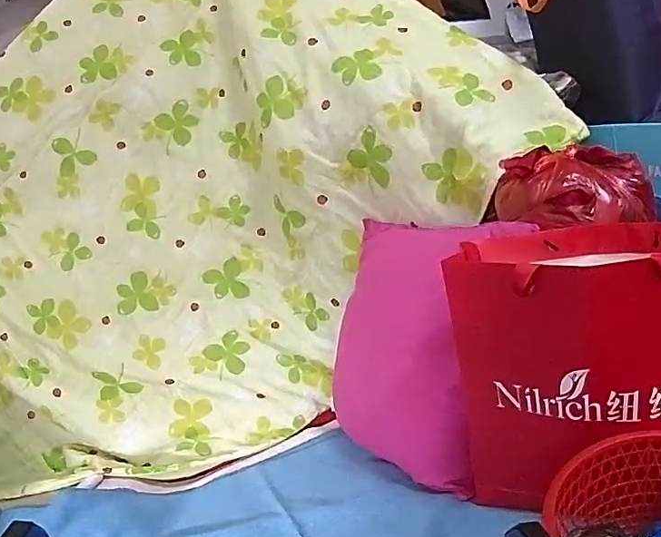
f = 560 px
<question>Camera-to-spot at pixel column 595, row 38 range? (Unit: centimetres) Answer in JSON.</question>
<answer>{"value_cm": 77.9}</answer>
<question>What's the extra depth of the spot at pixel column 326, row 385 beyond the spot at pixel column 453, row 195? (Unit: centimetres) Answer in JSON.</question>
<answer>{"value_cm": 25.8}</answer>
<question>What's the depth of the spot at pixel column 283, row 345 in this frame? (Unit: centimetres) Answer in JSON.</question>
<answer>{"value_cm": 118.4}</answer>
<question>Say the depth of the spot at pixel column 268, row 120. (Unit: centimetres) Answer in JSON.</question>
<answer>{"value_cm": 105.8}</answer>
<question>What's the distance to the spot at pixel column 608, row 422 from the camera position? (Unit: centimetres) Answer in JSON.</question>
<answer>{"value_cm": 50.7}</answer>
